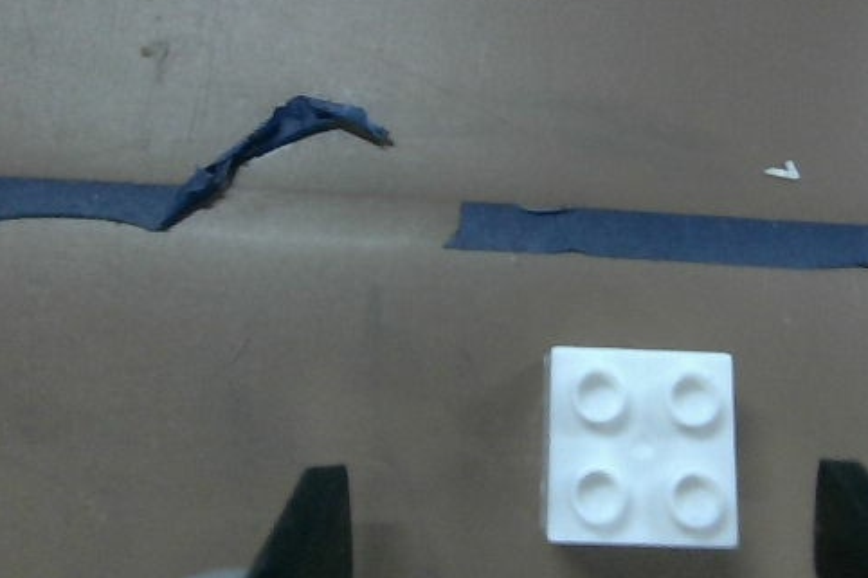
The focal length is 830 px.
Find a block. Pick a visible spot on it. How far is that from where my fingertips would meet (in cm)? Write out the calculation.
Where the fingertips would meet: at (580, 496), depth ~ 16.0 cm
Block: at (640, 422), depth ~ 14.2 cm
Ahead = object depth - fingertip depth = 14.2 - 16.0 = -1.8 cm
Right of the fingertips ~ 0.9 cm
Down from the fingertips ~ -1.9 cm
Total distance = sqrt(ahead**2 + right**2 + down**2) = sqrt((-1.8)**2 + 0.9**2 + (-1.9)**2) = 2.8 cm
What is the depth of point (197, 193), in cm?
16.9
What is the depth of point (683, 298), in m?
0.17
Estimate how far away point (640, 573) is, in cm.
15.4
